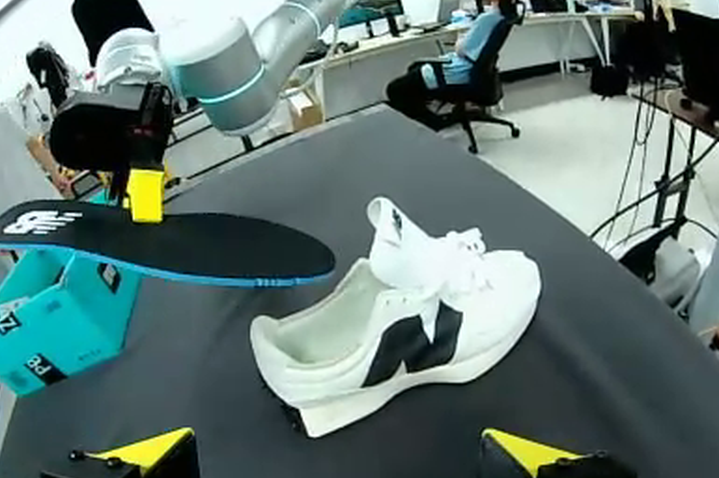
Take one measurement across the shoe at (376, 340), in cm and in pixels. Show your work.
Actual span ≈ 24.4 cm
Edge pixels: (296, 421), (478, 239)
Apparent span = √((478 - 296)² + (421 - 239)²) = 257 px
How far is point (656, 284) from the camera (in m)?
0.826
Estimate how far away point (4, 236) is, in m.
0.201
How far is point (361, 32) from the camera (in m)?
2.776
